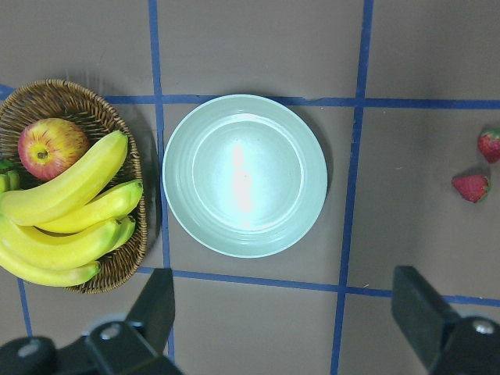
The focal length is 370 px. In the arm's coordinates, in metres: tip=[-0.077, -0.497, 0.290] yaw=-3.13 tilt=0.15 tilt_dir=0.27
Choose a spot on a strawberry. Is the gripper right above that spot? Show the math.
Strawberry: at (473, 187)
Where the gripper would land: (305, 162)
Error right in the image ≈ 0.179 m
Error up in the image ≈ -0.023 m
Image right, in the arm's axes = (cos(yaw), sin(yaw)) = (cos(-3.13), sin(-3.13)) = (-1.000, -0.012)
Image up, in the arm's axes = (-sin(yaw), cos(yaw)) = (0.012, -1.000)
Move = error right × image right + error up × image up = 0.179 × (-1.000, -0.012) + (-0.023) × (0.012, -1.000) = (-0.179, 0.021) m
Target = tip + move = (-0.077, -0.497) + (-0.179, 0.021) = (-0.256, -0.476) m
Distance to move = √((-0.179)² + 0.021²) = 0.180 m
Lined up (within 0.02 m)? 0.180 ≥ 0.02, so no
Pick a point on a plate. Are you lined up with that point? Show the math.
Plate: at (245, 179)
Where the gripper would land: (305, 162)
Error right in the image ≈ -0.072 m
Error up in the image ≈ -0.024 m
Image right, in the arm's axes = (cos(yaw), sin(yaw)) = (cos(-3.13), sin(-3.13)) = (-1.000, -0.012)
Image up, in the arm's axes = (-sin(yaw), cos(yaw)) = (0.012, -1.000)
Move = error right × image right + error up × image up = -0.072 × (-1.000, -0.012) + (-0.024) × (0.012, -1.000) = (0.072, 0.025) m
Target = tip + move = (-0.077, -0.497) + (0.072, 0.025) = (-0.005, -0.472) m
Distance to move = √(0.072² + 0.025²) = 0.076 m
Lined up (within 0.02 m)? 0.076 ≥ 0.02, so no
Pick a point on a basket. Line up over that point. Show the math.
Basket: at (48, 98)
Where the gripper would land: (305, 162)
Error right in the image ≈ -0.311 m
Error up in the image ≈ 0.077 m
Image right, in the arm's axes = (cos(yaw), sin(yaw)) = (cos(-3.13), sin(-3.13)) = (-1.000, -0.012)
Image up, in the arm's axes = (-sin(yaw), cos(yaw)) = (0.012, -1.000)
Move = error right × image right + error up × image up = -0.311 × (-1.000, -0.012) + 0.077 × (0.012, -1.000) = (0.312, -0.073) m
Target = tip + move = (-0.077, -0.497) + (0.312, -0.073) = (0.235, -0.570) m
Distance to move = √(0.312² + (-0.073)²) = 0.320 m
Already lined up (within 0.02 m)? 0.320 ≥ 0.02, so no
